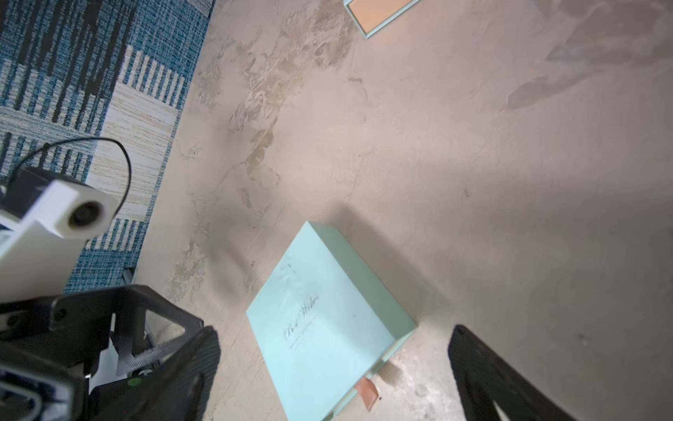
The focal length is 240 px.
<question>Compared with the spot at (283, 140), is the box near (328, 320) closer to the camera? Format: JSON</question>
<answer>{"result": true}</answer>
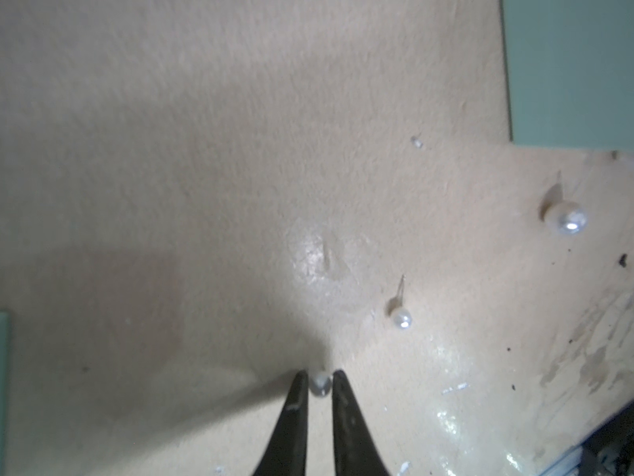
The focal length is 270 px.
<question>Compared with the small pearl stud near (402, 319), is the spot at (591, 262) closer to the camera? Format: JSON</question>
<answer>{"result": false}</answer>
